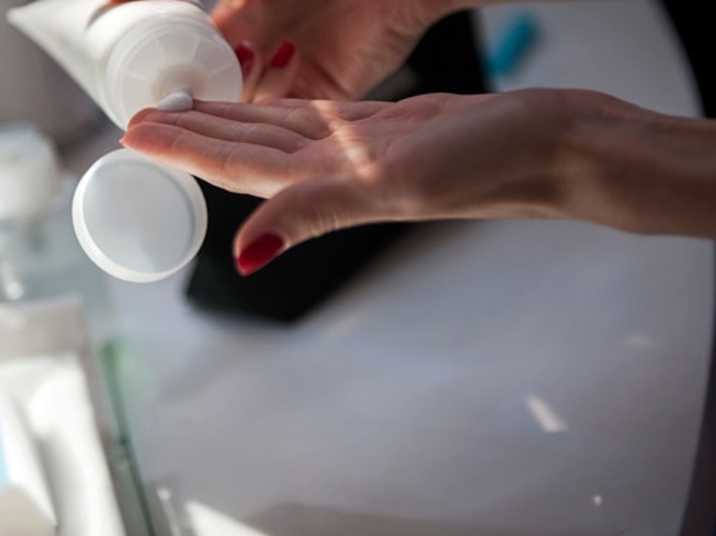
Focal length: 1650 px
Edge to edge, the small jar lid @ 139,216 spans 1.9 inches.
